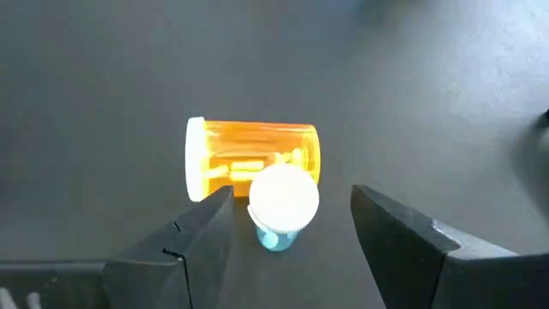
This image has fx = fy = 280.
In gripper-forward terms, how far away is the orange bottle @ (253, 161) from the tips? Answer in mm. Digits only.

45

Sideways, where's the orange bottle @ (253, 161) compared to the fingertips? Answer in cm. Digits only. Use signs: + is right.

-2.1

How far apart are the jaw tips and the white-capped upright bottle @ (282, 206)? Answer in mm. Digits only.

10

